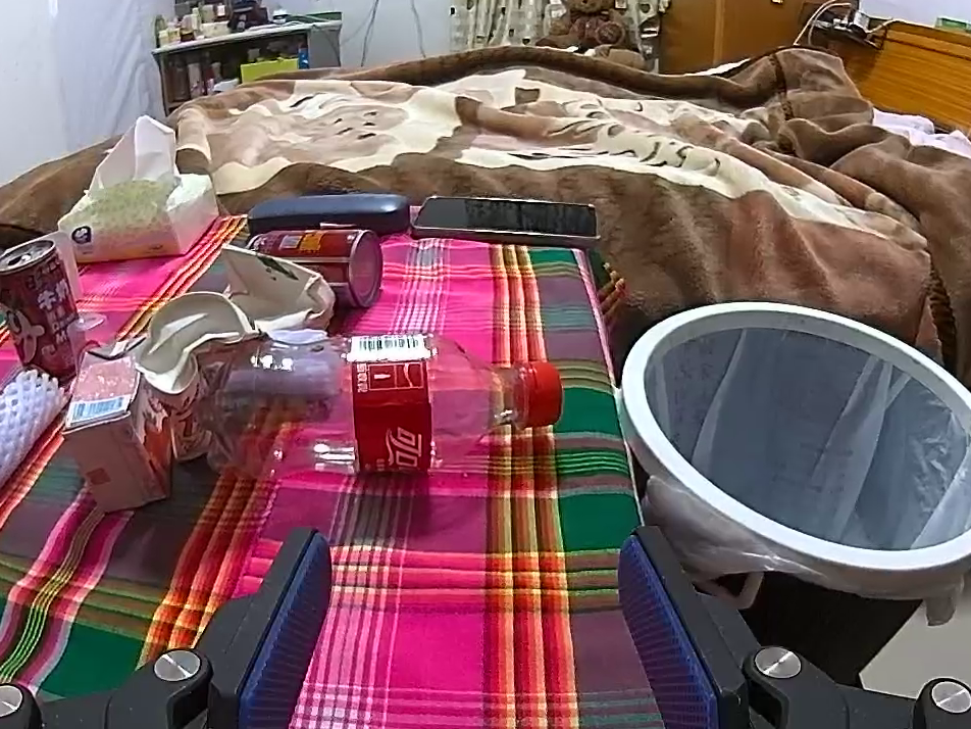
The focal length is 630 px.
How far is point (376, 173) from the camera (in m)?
0.736
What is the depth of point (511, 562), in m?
0.239
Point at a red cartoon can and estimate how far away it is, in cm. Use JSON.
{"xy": [33, 283], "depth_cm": 31.5}
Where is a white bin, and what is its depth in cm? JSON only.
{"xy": [798, 440], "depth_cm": 41.6}
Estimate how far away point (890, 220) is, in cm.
73.2
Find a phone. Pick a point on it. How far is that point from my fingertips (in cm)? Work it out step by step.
Where the fingertips would meet: pixel (473, 562), depth ≈ 12.9 cm
Phone: pixel (474, 219), depth ≈ 52.8 cm
Forward = object depth − fingertip depth = 52.8 − 12.9 = 39.9 cm
Right of the fingertips ≈ 0.5 cm
Down from the fingertips ≈ -18.2 cm
Straight-line distance = √(forward² + right² + down²) = √(39.9² + 0.5² + (-18.2)²) = 43.9 cm
